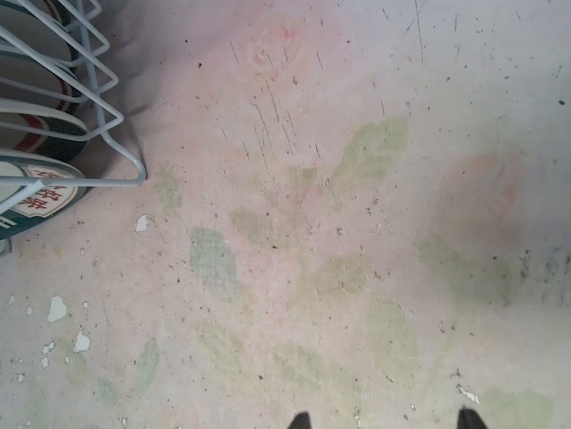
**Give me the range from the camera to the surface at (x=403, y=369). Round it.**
17 cm

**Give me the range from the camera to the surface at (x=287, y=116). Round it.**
22 cm

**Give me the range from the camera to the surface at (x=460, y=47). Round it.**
17 cm

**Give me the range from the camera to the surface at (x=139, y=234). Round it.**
28 cm

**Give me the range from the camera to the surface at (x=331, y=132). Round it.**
20 cm

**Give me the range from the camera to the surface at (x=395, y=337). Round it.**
17 cm

